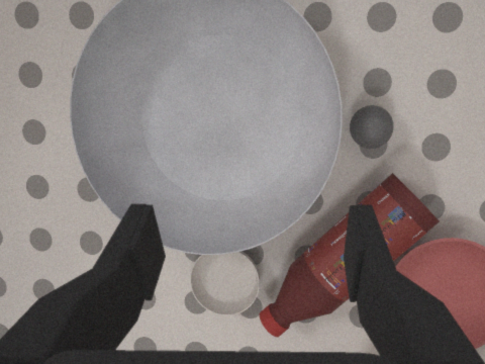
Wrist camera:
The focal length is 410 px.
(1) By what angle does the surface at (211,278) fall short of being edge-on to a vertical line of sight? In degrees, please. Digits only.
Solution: 90
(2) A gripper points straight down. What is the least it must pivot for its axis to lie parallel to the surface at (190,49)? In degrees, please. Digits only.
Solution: 90
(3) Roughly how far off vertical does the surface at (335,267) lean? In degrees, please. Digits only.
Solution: 76
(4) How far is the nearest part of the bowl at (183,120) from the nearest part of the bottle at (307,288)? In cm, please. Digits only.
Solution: 3.7
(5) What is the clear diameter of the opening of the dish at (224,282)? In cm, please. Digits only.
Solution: 7.0
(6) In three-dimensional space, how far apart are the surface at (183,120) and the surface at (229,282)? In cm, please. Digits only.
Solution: 17.4
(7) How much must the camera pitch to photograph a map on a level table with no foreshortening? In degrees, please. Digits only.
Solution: 15
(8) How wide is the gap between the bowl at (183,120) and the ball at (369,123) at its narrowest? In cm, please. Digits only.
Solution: 2.0
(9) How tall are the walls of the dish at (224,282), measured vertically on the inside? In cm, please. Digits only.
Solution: 1.6
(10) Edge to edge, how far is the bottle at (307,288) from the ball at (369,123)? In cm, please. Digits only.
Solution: 2.6
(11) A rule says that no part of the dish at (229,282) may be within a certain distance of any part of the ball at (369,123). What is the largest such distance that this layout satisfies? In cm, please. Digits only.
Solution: 15.5
